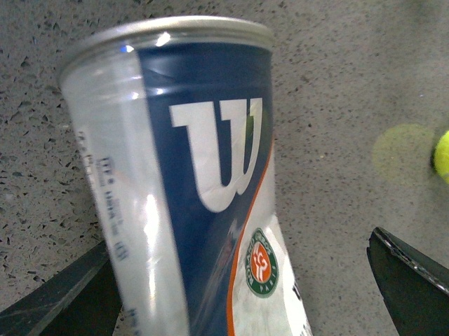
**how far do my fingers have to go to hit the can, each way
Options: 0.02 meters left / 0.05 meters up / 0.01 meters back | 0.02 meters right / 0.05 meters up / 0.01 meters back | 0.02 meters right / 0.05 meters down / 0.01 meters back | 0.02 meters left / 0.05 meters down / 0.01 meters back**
0.02 meters left / 0.05 meters up / 0.01 meters back

